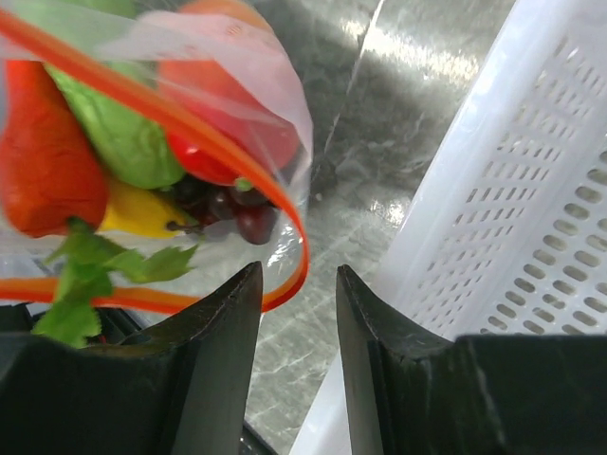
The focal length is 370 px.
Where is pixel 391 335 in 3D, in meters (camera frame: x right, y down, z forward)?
(0.017, 0.023, 0.078)

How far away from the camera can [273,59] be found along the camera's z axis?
15.3 cm

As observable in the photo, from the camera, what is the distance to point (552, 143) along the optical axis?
158 millimetres

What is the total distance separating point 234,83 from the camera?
0.452 feet

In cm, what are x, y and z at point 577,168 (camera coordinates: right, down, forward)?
(13.1, -2.8, 18.2)

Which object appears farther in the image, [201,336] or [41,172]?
[41,172]

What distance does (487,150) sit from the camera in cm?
11.9

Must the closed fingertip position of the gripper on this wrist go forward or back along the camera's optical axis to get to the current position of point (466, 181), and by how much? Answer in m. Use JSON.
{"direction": "back", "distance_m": 0.027}

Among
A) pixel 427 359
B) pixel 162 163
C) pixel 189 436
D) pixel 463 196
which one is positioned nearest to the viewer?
pixel 427 359

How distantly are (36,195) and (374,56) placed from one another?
0.645 feet

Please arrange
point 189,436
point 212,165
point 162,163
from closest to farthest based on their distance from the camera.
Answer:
point 189,436
point 212,165
point 162,163

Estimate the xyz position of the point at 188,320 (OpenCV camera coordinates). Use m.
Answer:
(-0.029, 0.022, 0.087)

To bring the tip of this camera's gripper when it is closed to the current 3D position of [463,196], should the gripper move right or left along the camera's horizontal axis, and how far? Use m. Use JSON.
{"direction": "right", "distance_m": 0.057}

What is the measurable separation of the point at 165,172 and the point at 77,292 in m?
0.06

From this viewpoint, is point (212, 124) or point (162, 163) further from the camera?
point (162, 163)

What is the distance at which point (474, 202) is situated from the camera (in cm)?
13.7

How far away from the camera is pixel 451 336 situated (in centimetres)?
22.9

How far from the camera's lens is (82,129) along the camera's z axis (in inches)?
6.46

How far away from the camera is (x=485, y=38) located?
0.652ft

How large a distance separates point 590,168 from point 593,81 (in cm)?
5.3

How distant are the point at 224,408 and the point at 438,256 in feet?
0.30

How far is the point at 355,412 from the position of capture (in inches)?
3.39

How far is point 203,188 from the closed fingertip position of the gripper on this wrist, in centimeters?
7.0

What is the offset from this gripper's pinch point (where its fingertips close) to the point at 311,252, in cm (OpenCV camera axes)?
(0.6, 0.3, 14.2)

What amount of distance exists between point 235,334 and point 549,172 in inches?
6.51

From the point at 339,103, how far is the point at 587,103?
141 millimetres

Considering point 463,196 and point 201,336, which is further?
point 463,196
